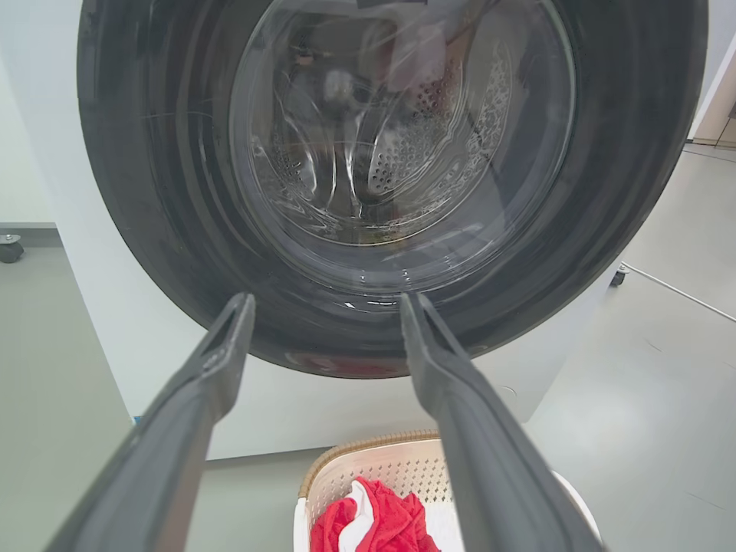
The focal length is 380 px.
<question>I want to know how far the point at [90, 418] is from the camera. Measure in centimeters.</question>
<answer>55.0 cm.</answer>
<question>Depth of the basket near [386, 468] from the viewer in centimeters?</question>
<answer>47.1 cm.</answer>
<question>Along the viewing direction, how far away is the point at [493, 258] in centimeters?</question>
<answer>41.6 cm.</answer>
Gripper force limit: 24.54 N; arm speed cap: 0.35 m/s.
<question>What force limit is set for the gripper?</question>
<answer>The gripper's force limit is 24.54 N.</answer>
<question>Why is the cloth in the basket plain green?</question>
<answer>It isn't green; the cloth in the basket is red and white.</answer>
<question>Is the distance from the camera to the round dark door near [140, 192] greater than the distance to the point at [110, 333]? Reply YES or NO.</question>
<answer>NO.</answer>
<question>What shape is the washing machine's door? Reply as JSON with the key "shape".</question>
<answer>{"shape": "round"}</answer>
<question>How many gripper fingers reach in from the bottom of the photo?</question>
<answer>Two gripper fingers reach in from the bottom.</answer>
